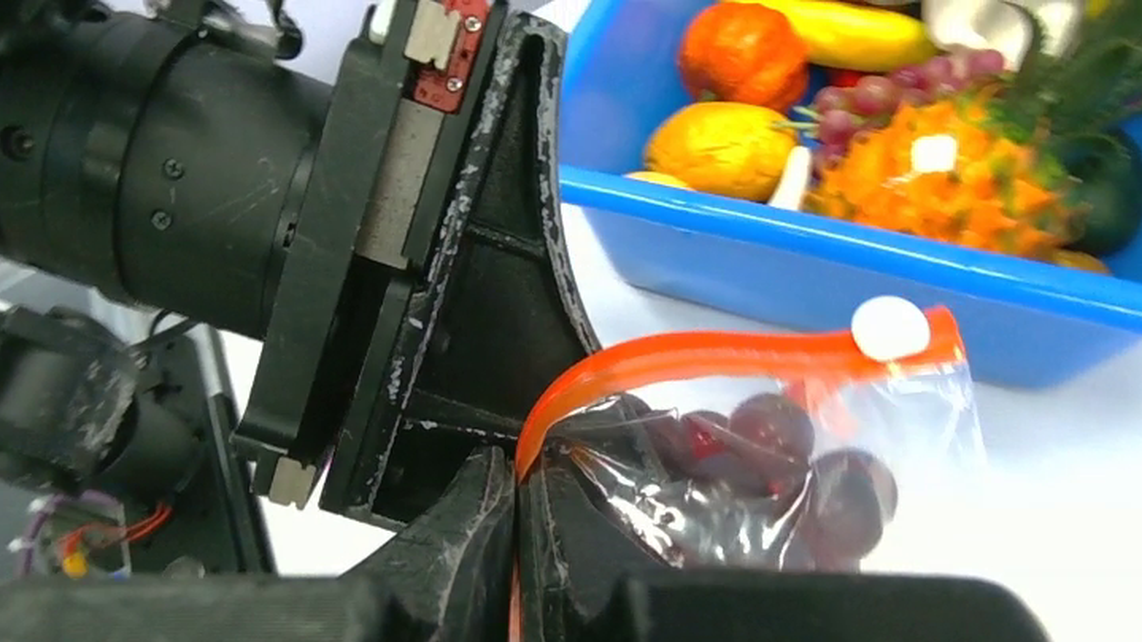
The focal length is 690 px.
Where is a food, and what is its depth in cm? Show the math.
Pixel: (742, 51)
Edges: (682, 45), (806, 63)
Size in pixels = √((806 - 682)² + (63 - 45)²) = 125 px
Real size ≈ 7.3 cm
Depth = focal length · real size / size in pixels = 690 · 7.3 / 125 = 40.3 cm
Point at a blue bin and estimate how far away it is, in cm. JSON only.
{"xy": [750, 270], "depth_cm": 33.3}
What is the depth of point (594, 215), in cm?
34.8
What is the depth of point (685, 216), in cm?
28.9
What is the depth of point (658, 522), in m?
0.139
